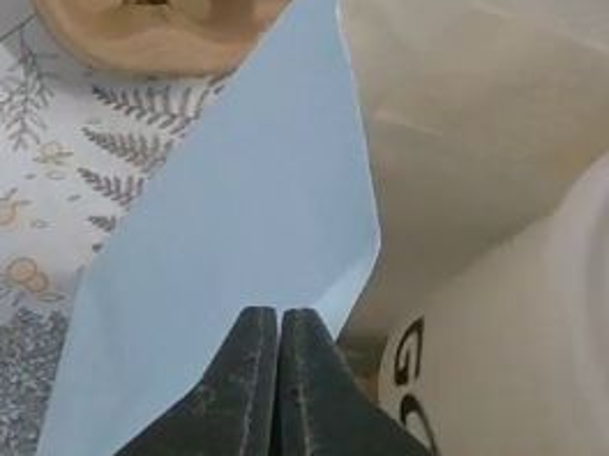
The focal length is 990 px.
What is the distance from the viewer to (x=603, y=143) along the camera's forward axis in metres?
0.215

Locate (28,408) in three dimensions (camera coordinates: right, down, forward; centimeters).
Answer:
(-10.6, 6.9, 38.3)

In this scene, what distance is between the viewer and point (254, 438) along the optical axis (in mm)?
95

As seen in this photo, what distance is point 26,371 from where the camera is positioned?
385 mm

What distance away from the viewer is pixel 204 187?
201 millimetres

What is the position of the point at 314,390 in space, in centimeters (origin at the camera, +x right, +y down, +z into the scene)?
(0.1, 1.7, 10.7)

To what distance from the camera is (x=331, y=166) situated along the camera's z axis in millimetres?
165

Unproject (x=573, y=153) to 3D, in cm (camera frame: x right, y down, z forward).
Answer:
(5.9, -1.7, 21.9)

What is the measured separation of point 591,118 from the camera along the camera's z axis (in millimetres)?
210

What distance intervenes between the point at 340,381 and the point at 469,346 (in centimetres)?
9.1

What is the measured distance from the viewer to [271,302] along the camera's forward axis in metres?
0.172

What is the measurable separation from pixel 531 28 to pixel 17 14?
284 mm

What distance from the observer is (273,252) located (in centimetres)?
17.4

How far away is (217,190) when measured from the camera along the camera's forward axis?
195 millimetres

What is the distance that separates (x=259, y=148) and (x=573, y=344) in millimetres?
66
